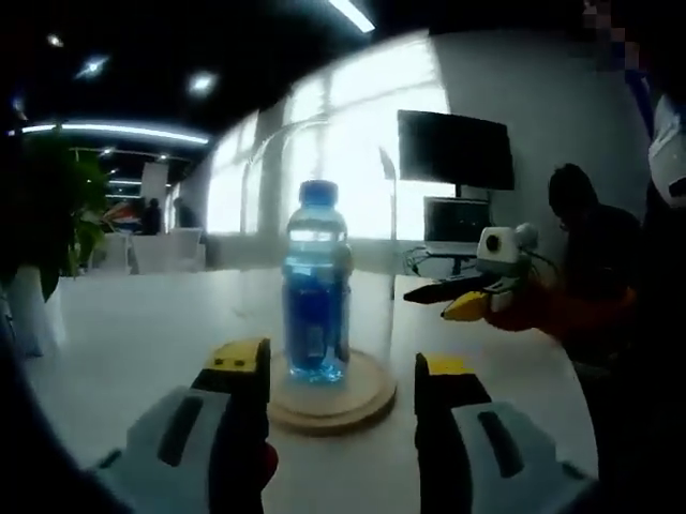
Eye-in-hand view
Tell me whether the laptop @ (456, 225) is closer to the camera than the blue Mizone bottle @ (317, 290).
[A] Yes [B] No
B
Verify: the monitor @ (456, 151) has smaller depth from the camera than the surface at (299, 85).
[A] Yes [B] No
A
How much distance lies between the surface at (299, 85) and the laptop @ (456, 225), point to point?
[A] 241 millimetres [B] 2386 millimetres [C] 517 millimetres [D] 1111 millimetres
B
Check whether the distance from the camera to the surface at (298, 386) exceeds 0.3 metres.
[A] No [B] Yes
A
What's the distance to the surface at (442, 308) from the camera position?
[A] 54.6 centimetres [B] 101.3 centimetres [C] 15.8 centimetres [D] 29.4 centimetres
A
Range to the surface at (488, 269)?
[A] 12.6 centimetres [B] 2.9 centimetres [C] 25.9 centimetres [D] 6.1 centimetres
C
